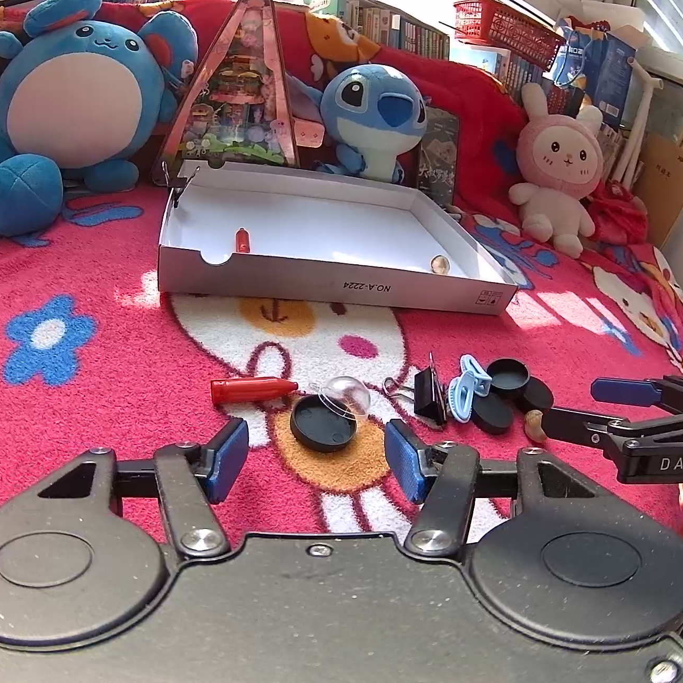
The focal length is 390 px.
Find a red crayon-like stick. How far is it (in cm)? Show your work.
Position in the image: (238, 390)
Endpoints: (210, 392), (298, 385)
Size in pixels = √((298 - 210)² + (392 - 385)²) = 88 px
True size ≈ 4.7 cm
Depth = focal length · true size / size in pixels = 390 · 4.7 / 88 = 20.8 cm
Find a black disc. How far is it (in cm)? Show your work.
Position in the image: (317, 427)
Endpoints: (291, 412), (353, 437)
Size in pixels = √((353 - 291)² + (437 - 412)²) = 67 px
True size ≈ 3.4 cm
Depth = focal length · true size / size in pixels = 390 · 3.4 / 67 = 19.8 cm
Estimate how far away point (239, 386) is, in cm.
19.8
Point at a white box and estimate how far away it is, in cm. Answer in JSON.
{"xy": [326, 236], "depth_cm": 37.9}
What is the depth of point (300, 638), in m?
0.039
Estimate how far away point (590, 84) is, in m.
0.559
